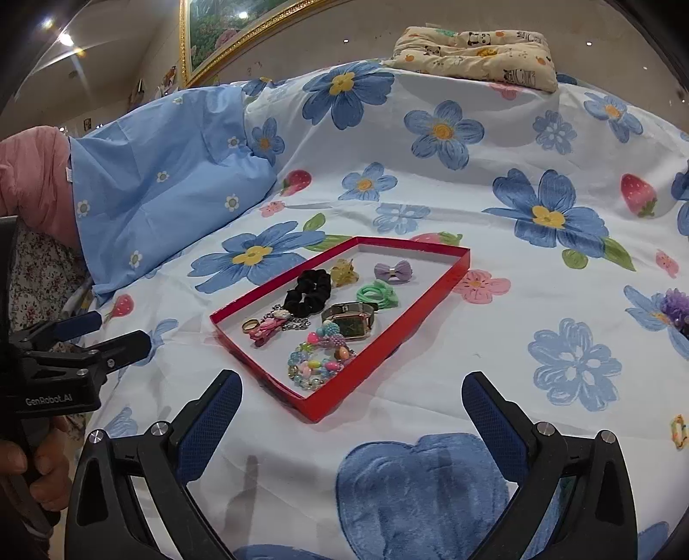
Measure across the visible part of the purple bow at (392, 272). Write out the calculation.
True size ~ 4.9 cm
Opposite edges: (375, 275), (412, 270)
Apparent size = sqrt((412 - 375)**2 + (275 - 270)**2) = 37 px
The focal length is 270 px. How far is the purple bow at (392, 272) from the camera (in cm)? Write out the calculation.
Distance from the camera = focal length * true size / apparent size = 270 * 4.9 / 37 = 35.8 cm
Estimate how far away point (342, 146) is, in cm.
61.8
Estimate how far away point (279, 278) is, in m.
0.374
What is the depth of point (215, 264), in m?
0.492
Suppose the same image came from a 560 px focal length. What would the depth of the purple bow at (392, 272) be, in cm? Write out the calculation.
Distance from the camera = focal length * true size / apparent size = 560 * 4.9 / 37 = 74.2 cm
